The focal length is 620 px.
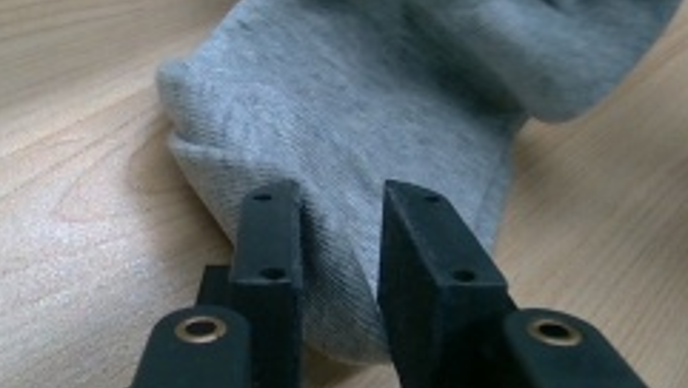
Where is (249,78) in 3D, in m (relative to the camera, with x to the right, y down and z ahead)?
(-0.020, -0.025, 0.130)

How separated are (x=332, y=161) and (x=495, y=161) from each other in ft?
0.181

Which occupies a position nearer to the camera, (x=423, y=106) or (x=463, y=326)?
(x=463, y=326)

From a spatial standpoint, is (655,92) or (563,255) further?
(655,92)

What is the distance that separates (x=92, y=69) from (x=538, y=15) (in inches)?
3.89

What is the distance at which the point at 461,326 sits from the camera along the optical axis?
71mm

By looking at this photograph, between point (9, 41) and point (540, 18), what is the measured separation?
116 mm

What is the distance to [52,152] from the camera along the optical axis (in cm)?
11.7

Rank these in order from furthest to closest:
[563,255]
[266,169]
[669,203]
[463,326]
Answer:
[669,203] > [563,255] > [266,169] > [463,326]

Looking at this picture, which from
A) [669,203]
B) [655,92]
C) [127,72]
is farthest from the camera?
[655,92]

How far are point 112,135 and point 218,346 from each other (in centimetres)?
7.9

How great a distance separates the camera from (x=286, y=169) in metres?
0.109

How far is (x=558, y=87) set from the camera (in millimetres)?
143

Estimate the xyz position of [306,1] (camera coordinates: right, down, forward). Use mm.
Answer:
(-9, -46, 148)

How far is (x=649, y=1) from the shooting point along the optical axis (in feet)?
0.458

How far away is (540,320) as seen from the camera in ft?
0.220

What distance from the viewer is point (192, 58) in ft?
0.438

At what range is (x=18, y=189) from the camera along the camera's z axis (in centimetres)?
10.9

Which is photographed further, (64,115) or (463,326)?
(64,115)

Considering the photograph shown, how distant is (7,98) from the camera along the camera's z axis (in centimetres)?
11.9

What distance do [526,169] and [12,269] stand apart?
0.435ft

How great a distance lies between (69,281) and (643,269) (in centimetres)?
14.5

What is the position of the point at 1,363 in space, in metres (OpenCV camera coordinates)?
(-0.054, 0.027, 0.091)
